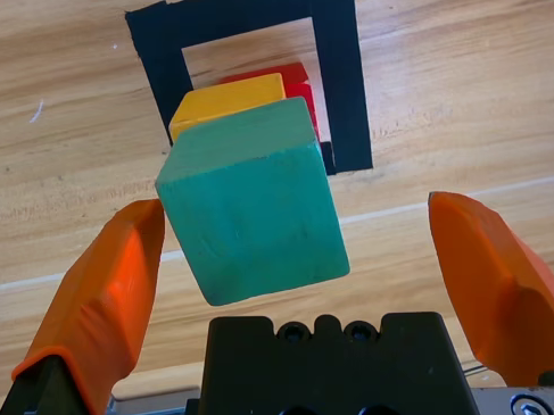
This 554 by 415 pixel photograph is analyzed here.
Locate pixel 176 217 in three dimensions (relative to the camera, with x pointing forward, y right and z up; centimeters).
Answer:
(11.0, -2.5, -0.2)

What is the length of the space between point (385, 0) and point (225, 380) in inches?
7.27

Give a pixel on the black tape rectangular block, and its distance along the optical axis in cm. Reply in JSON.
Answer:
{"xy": [336, 58], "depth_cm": 21.1}

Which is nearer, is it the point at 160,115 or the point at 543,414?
the point at 543,414

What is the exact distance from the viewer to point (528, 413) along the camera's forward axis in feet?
0.234

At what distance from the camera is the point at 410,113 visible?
0.742ft

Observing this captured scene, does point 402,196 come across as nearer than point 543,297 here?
No

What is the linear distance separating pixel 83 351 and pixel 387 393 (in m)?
0.057

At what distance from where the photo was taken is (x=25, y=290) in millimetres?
272

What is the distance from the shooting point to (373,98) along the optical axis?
0.727 feet

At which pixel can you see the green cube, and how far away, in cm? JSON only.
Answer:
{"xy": [254, 202], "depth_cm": 10.9}

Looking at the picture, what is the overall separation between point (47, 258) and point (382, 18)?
0.742 ft

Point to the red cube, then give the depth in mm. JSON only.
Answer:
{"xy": [296, 86], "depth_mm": 178}

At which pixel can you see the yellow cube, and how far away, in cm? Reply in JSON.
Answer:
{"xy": [226, 102], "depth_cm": 15.3}

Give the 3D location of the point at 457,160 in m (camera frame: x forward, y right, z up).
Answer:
(0.241, 0.097, 0.025)

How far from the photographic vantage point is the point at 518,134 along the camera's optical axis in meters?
0.235

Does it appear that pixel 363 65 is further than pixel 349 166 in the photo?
No

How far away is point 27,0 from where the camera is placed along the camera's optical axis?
0.192 metres

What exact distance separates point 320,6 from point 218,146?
11.6 centimetres

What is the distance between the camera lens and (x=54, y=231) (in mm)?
252

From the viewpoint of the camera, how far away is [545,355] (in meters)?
0.091
